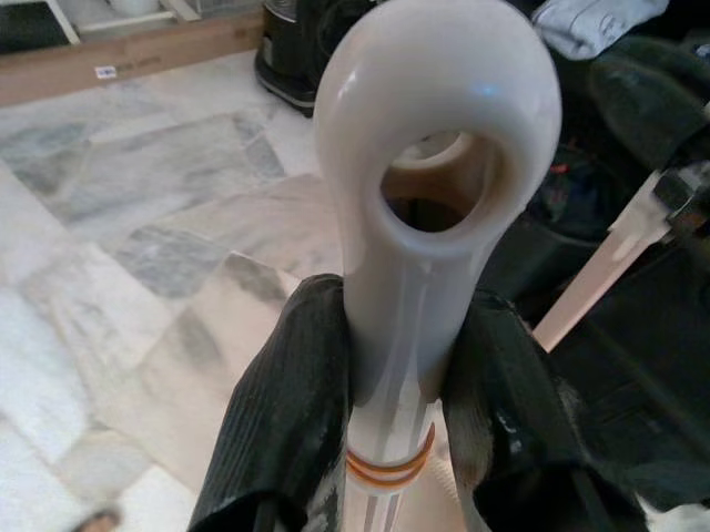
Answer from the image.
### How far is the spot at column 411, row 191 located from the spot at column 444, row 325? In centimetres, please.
about 2.2 centimetres

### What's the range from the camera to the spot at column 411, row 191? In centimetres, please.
about 6.7 centimetres

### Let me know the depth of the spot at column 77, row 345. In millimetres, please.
about 840 millimetres

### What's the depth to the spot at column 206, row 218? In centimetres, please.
about 105.4 centimetres

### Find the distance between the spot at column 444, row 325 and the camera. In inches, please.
about 2.8 inches

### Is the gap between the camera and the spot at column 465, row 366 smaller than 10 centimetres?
yep

